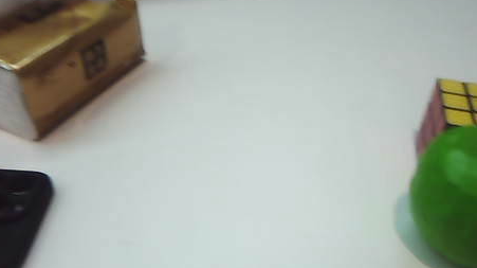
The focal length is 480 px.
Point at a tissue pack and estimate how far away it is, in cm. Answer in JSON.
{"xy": [20, 76], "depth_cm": 31.2}
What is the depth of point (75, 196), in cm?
31.0
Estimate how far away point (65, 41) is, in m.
0.342
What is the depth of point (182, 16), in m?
0.509
